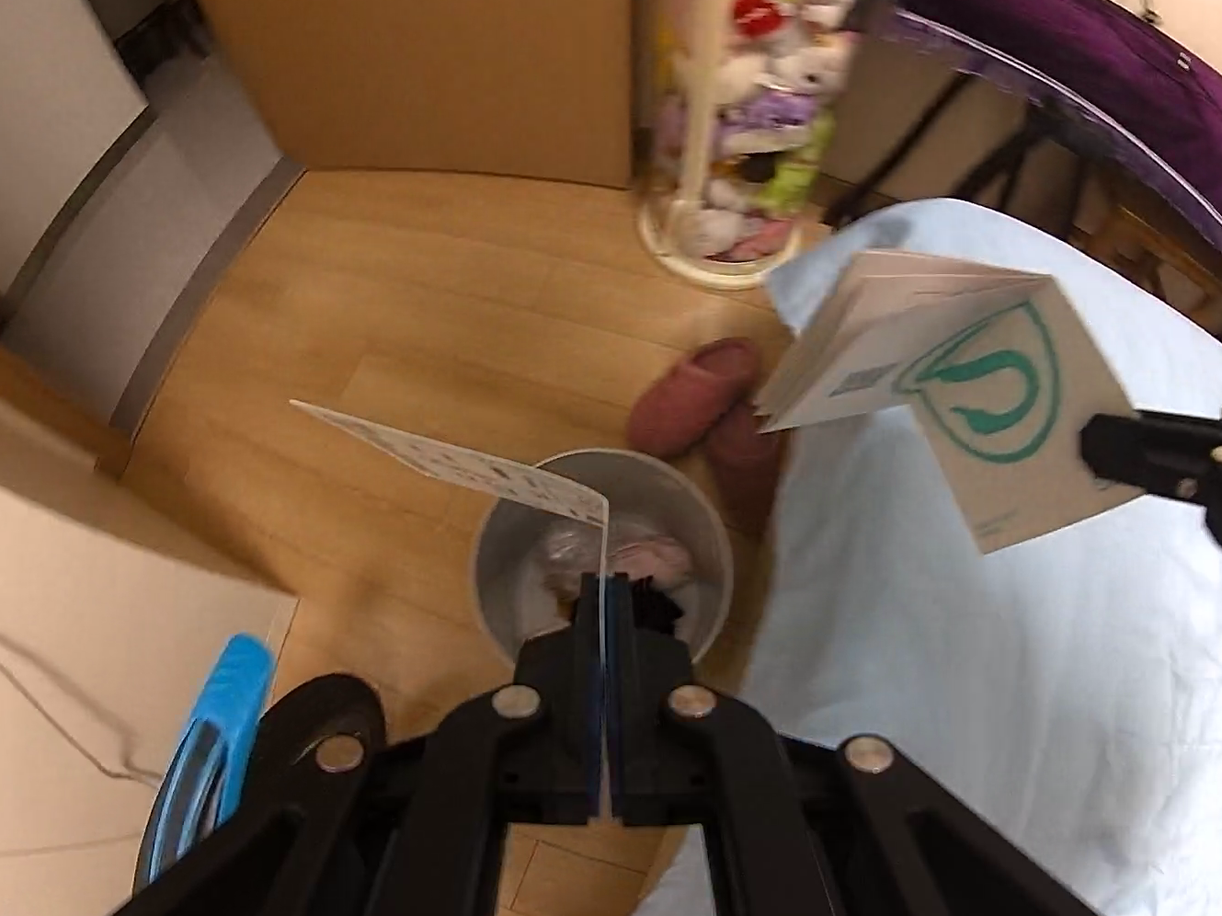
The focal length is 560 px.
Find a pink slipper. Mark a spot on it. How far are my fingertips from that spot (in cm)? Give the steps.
Where the fingertips would meet: pixel (603, 598), depth ≈ 13.1 cm
Pink slipper: pixel (716, 374), depth ≈ 75.1 cm
Ahead = object depth - fingertip depth = 75.1 - 13.1 = 62.0 cm
Right of the fingertips ≈ 15.2 cm
Down from the fingertips ≈ -13.9 cm
Distance = √(ahead² + right² + down²) = √(62.0² + 15.2² + (-13.9)²) = 65.3 cm
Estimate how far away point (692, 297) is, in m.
0.910
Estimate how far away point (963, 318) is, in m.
0.128
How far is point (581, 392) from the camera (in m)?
0.855
